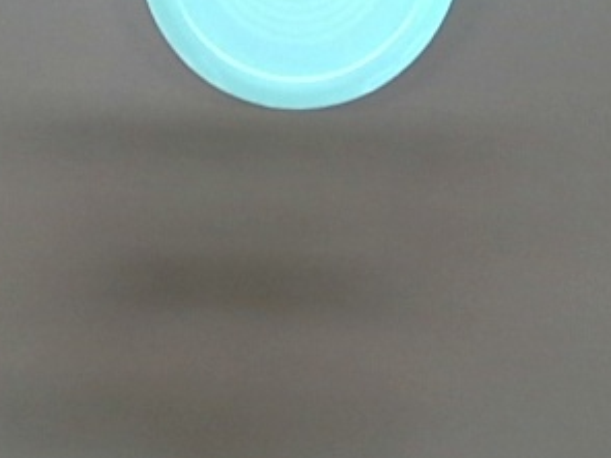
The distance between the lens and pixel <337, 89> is 48.0 cm.
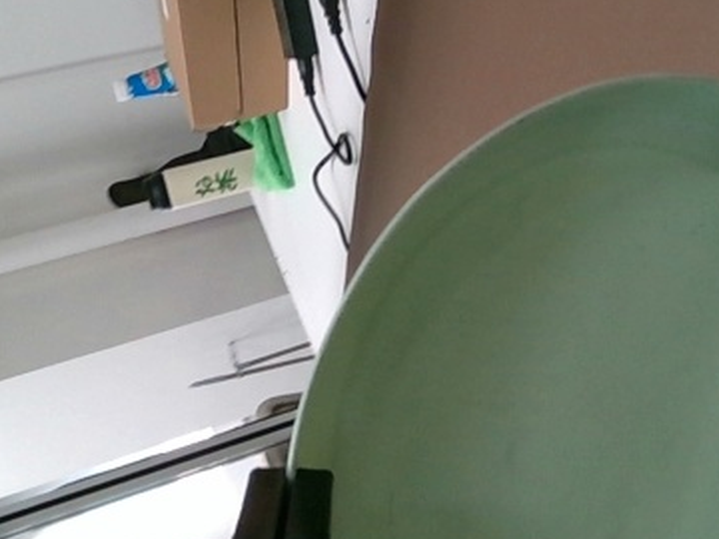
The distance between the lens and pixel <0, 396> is 262.3 cm.
